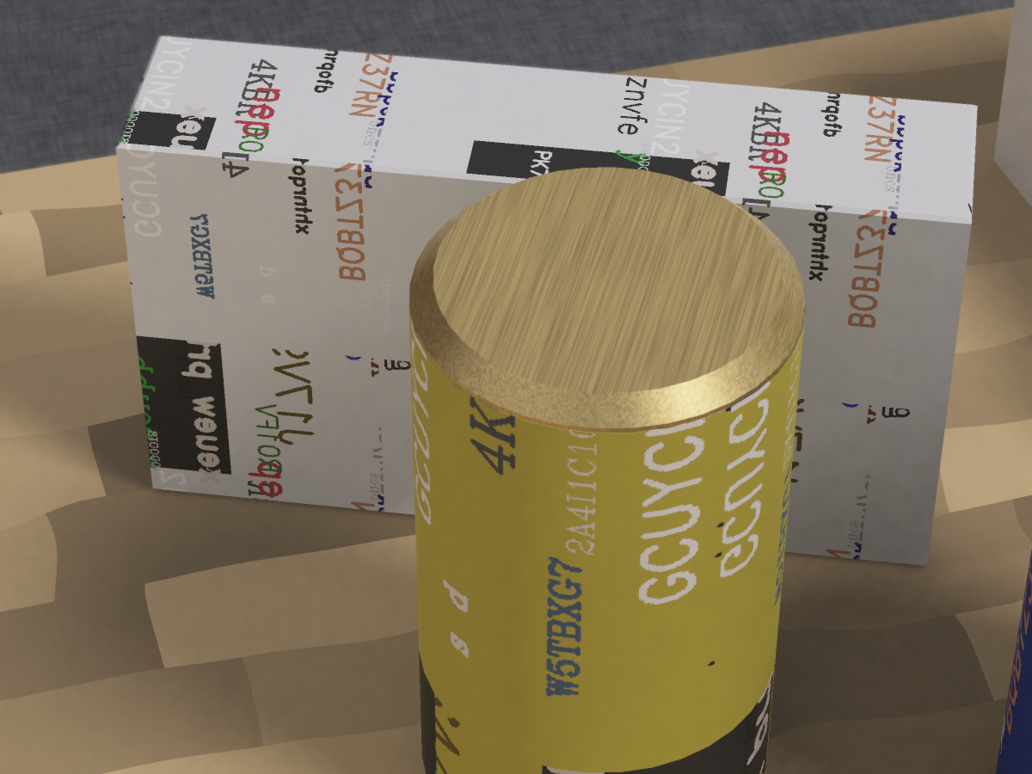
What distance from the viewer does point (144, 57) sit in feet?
6.825

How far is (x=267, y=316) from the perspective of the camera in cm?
61.0

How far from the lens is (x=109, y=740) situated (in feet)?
1.959

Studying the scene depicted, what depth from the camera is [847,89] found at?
2.469 ft

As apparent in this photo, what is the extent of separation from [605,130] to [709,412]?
0.366 feet

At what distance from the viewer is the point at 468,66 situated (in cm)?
60.5

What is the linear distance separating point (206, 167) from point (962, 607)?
0.578 feet

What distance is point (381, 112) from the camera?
59.4 cm

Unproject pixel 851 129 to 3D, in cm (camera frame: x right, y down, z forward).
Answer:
(6.4, -4.9, 59.0)

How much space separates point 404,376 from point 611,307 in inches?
4.62

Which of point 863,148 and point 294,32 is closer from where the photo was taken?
point 863,148

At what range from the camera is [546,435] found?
0.493 m

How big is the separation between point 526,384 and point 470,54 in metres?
1.607

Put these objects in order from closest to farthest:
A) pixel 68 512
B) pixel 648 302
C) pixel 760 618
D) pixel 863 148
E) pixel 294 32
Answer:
pixel 648 302 → pixel 760 618 → pixel 863 148 → pixel 68 512 → pixel 294 32

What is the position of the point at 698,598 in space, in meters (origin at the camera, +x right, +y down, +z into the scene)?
(0.031, 0.036, 0.522)

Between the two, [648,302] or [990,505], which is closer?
[648,302]

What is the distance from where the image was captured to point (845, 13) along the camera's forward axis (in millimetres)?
2119

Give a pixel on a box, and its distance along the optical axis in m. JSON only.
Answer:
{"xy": [384, 150], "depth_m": 0.585}
